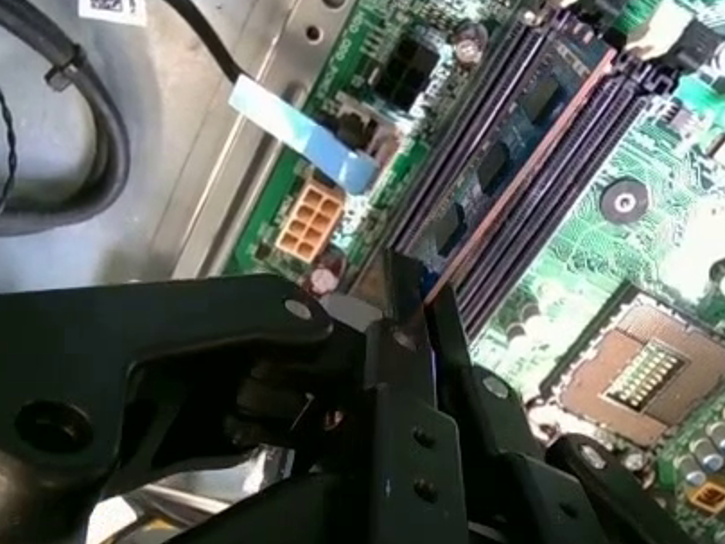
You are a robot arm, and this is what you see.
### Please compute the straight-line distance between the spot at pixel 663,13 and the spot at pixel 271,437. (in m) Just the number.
0.110

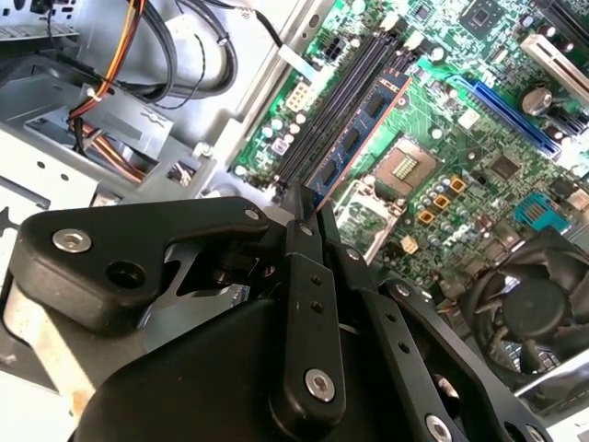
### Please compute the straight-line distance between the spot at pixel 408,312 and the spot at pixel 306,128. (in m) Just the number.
0.198

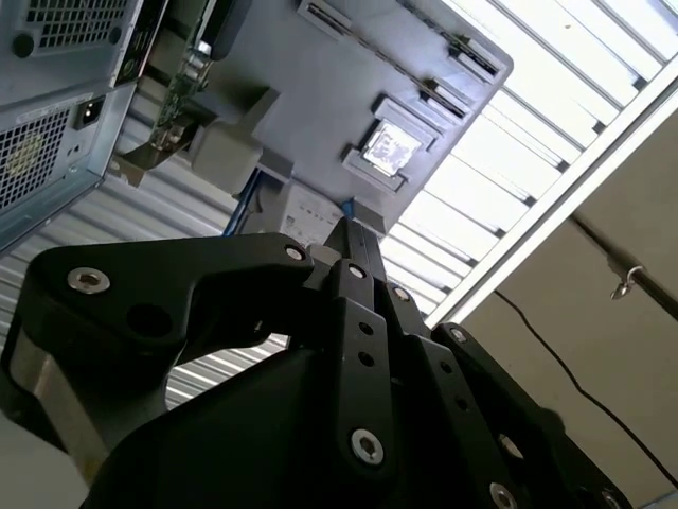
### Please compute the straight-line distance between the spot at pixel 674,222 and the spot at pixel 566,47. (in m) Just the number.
1.202

